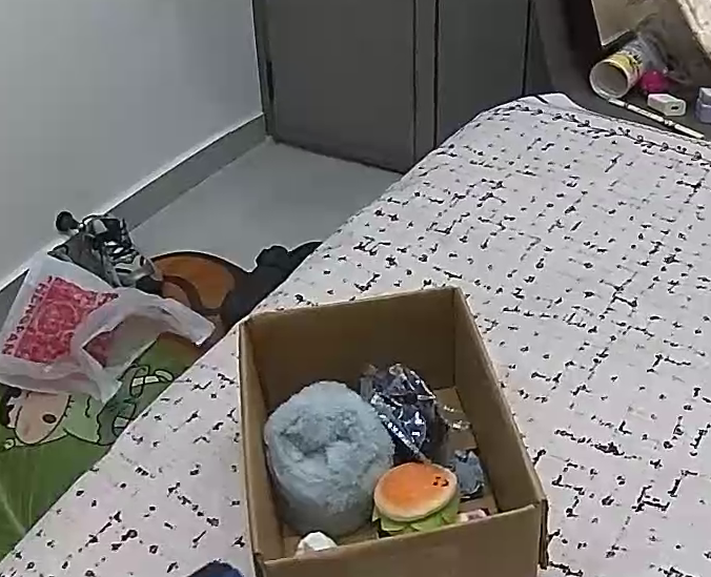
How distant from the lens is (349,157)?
6.311 feet

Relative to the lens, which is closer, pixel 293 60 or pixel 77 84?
pixel 77 84

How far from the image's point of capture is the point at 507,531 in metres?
0.385

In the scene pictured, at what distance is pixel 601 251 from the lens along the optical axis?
2.312 feet

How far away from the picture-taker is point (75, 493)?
0.528 meters

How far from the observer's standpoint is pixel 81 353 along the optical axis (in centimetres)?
124.4

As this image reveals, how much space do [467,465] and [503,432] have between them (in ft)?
0.233

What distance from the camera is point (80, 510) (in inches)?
19.98

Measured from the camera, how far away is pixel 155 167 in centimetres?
174.5

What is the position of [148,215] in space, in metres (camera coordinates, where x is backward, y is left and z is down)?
(-1.749, 0.475, -0.171)

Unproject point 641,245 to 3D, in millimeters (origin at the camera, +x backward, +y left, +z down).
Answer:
(-712, -270, -45)

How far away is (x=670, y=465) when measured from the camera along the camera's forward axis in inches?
19.52

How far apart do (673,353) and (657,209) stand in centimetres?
23.2

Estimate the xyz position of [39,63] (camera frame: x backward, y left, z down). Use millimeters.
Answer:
(-1394, 624, -442)

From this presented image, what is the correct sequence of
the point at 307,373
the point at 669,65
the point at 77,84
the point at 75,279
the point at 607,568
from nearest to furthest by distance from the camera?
1. the point at 607,568
2. the point at 307,373
3. the point at 669,65
4. the point at 75,279
5. the point at 77,84

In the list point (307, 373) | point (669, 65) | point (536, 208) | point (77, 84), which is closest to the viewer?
point (307, 373)

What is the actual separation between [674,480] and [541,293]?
22.3 centimetres

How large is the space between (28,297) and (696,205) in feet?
3.635

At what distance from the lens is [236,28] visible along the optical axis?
1.824 m

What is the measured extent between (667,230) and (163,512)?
533 millimetres

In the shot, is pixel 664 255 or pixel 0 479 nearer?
pixel 664 255

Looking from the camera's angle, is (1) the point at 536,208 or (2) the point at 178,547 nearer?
(2) the point at 178,547

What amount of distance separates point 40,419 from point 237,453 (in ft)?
2.744
